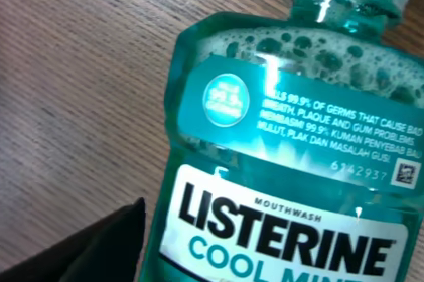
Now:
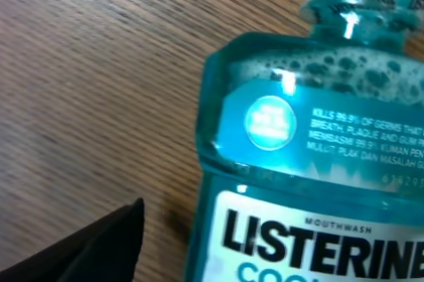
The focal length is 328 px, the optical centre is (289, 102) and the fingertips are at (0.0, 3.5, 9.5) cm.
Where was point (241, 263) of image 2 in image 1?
[193, 236]
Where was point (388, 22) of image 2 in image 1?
[358, 6]
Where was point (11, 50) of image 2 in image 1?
[18, 30]
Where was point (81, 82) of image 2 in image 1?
[76, 60]
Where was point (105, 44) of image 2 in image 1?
[98, 26]
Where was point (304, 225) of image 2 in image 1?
[253, 205]
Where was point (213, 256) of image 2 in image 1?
[170, 226]
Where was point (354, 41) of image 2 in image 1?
[322, 24]
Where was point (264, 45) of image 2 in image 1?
[231, 24]
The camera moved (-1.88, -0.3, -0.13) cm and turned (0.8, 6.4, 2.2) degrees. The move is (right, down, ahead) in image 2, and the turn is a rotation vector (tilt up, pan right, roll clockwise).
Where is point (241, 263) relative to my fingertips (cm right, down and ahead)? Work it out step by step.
Same point in image 1: (193, 236)
Lens distortion: small
Without the rotation = (193, 236) rotated by (-0.8, -6.4, -2.2) degrees = (157, 251)
Shift in x = 157 − 241 = -84 px
Pixels from centre = 157 − 289 = -132 px
Depth = (focal length × move right − pixels from centre × move ahead) ÷ shift = (328 × (-1.88) − (-132) × (-0.13)) ÷ (-84) = (-616.64 − 17.16) ÷ (-84) = -633.8 ÷ (-84) = 7.5 cm
Right of the camera = (x − centre x) × depth ÷ focal length = (241 − 289) × 7.5 ÷ 328 = -1.1 cm
Down from the camera = (y − centre y) × depth ÷ focal length = (263 − 102) × 7.5 ÷ 328 = 3.7 cm
Offset = (right, down, depth) − fingertips = (-1.1, 3.7, 7.5) − (0.0, 3.5, 9.5) = (-1.1, 0.2, -2.0) cm
Would the fingertips close on that exact spot? yes
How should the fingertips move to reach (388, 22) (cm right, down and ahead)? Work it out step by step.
Same point in image 1: (358, 6)
Lens distortion: small
Without the rotation = (358, 6) rotated by (-0.8, -6.4, -2.2) degrees = (317, 11)
Shift in x = 317 − 388 = -71 px
Pixels from centre = 317 − 289 = 28 px
Depth = (focal length × move right − pixels from centre × move ahead) ÷ shift = (328 × (-1.88) − 28 × (-0.13)) ÷ (-71) = (-616.64 − (-3.64)) ÷ (-71) = -613 ÷ (-71) = 8.6 cm
Right of the camera = (x − centre x) × depth ÷ focal length = (388 − 289) × 8.6 ÷ 328 = 2.6 cm
Down from the camera = (y − centre y) × depth ÷ focal length = (22 − 102) × 8.6 ÷ 328 = -2.1 cm
Offset = (right, down, depth) − fingertips = (2.6, -2.1, 8.6) − (0.0, 3.5, 9.5) = (2.6, -5.6, -0.9) cm
Would the fingertips close on that exact spot? no
